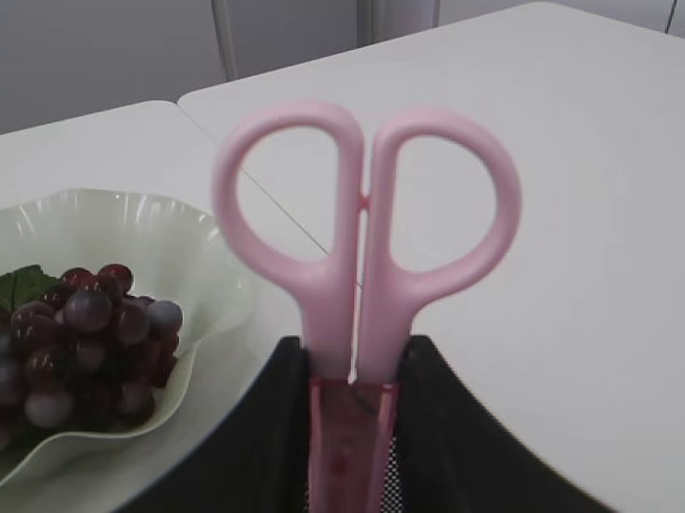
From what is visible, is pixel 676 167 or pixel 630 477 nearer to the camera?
pixel 630 477

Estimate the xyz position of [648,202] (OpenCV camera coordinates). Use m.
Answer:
(0.240, -0.043, 0.455)

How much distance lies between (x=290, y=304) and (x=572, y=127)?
35.3 cm

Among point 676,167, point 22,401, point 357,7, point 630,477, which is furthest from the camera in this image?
point 357,7

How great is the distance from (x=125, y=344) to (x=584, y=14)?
2.746 feet

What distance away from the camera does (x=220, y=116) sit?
625mm

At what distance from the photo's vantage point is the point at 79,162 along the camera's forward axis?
0.552 meters

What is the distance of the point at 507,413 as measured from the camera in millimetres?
309

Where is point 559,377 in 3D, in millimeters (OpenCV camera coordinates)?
(119, 67, 325)

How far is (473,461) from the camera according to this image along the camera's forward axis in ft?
0.247

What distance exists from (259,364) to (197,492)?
0.913 ft

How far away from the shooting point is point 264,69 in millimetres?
1161

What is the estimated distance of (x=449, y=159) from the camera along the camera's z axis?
52.6 cm

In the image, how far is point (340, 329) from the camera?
10.9 centimetres

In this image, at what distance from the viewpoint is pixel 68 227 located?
38.9 cm

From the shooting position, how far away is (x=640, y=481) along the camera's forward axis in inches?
10.80

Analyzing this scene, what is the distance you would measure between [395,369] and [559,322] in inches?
10.85

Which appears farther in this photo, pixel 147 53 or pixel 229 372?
pixel 147 53

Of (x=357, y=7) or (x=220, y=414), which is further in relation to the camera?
(x=357, y=7)

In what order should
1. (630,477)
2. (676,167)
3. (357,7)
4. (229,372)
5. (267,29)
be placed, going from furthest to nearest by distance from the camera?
(357,7)
(267,29)
(676,167)
(229,372)
(630,477)

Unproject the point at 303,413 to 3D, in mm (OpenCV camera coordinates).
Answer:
(-6, 26, 99)

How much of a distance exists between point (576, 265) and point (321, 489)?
1.065 ft

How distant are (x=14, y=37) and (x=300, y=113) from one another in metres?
1.028
